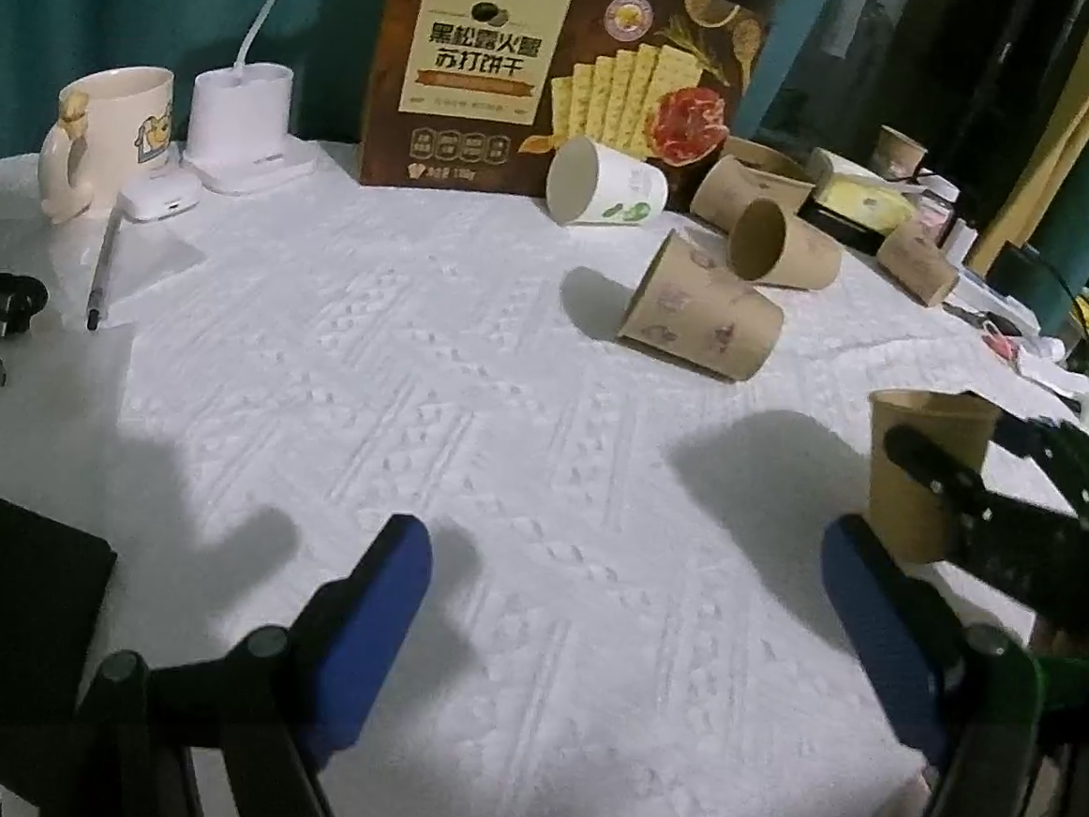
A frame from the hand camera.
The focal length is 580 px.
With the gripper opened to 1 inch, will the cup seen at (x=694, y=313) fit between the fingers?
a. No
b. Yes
a. No

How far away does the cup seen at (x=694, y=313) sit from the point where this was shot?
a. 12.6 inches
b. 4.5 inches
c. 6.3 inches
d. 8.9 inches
a. 12.6 inches

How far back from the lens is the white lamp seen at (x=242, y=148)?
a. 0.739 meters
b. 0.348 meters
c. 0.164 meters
b. 0.348 meters

